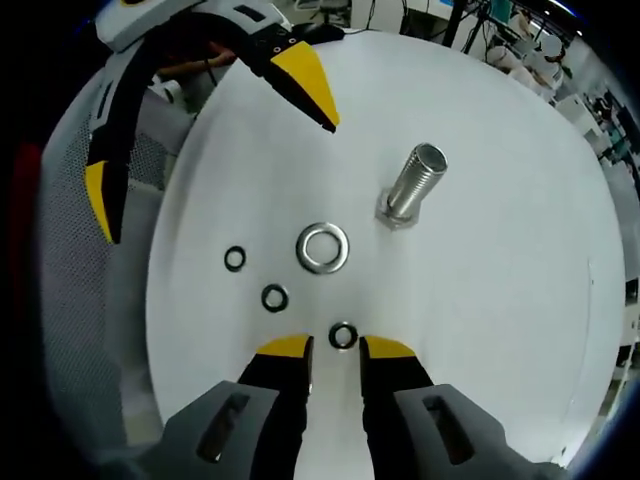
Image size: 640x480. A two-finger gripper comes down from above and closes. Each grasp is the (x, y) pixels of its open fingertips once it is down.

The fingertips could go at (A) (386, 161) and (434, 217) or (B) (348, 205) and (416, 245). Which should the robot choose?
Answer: A

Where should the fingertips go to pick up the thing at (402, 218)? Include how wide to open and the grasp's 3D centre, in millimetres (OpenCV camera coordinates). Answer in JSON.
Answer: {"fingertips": [[380, 169], [437, 213]], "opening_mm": 41, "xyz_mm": [46, -31, 111]}

